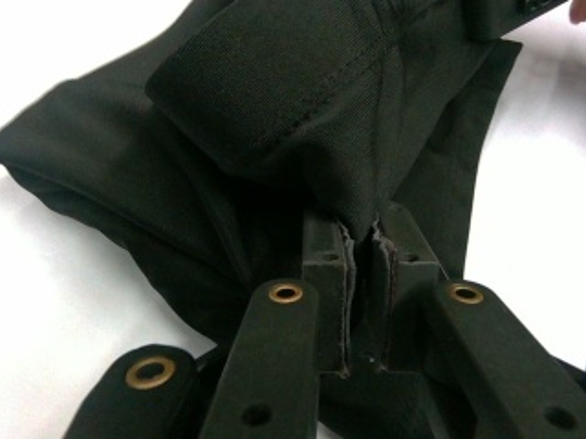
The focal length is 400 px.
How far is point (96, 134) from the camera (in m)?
0.12
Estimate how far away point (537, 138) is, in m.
0.21
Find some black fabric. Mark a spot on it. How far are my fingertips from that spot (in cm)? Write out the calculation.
Where the fingertips would meet: at (349, 246), depth ≈ 11.4 cm
Black fabric: at (325, 96), depth ≈ 9.0 cm
Ahead = object depth - fingertip depth = 9.0 - 11.4 = -2.4 cm
Right of the fingertips ≈ -0.7 cm
Down from the fingertips ≈ -3.5 cm
Total distance = sqrt(ahead^2 + right^2 + down^2) = sqrt((-2.4)^2 + (-0.7)^2 + (-3.5)^2) = 4.3 cm
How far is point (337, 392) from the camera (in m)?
0.11
